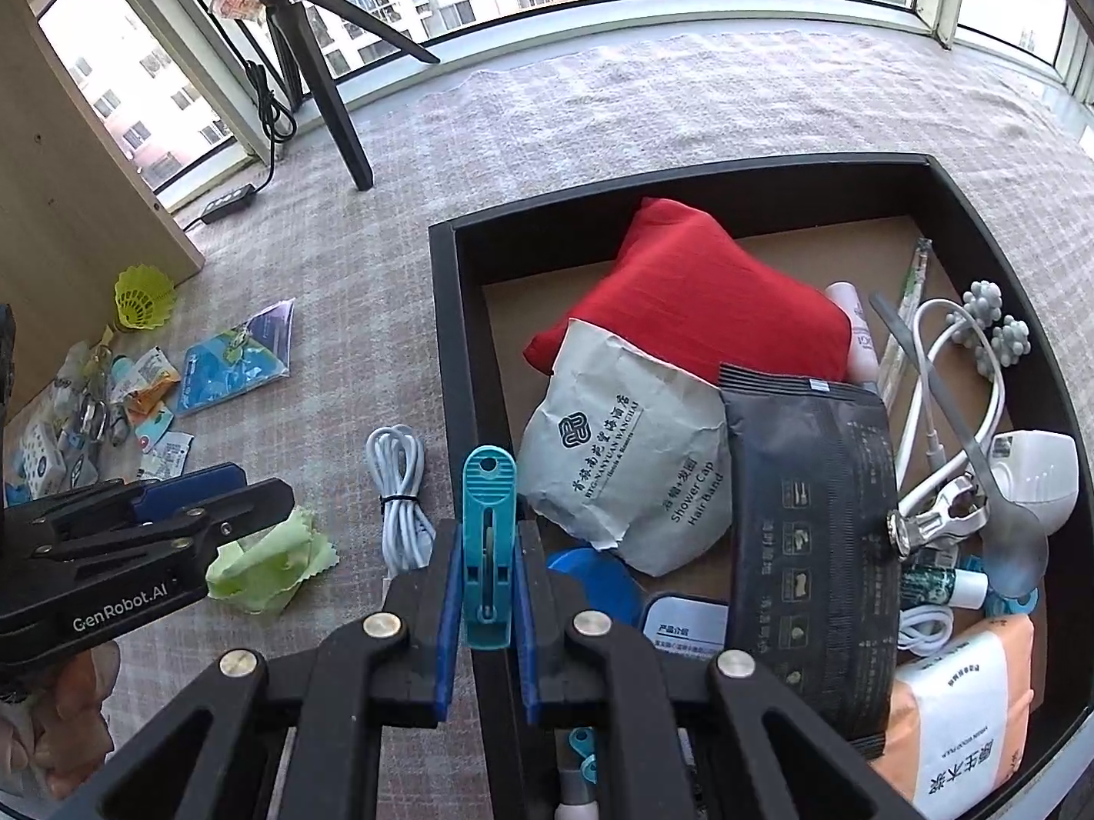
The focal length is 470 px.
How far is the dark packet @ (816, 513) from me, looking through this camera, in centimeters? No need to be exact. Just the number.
12

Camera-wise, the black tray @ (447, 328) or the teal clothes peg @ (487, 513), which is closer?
teal clothes peg

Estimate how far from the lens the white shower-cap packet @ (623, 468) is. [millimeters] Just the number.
164

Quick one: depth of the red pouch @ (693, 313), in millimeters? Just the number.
168

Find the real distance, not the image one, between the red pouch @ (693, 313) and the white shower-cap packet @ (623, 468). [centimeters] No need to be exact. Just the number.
7

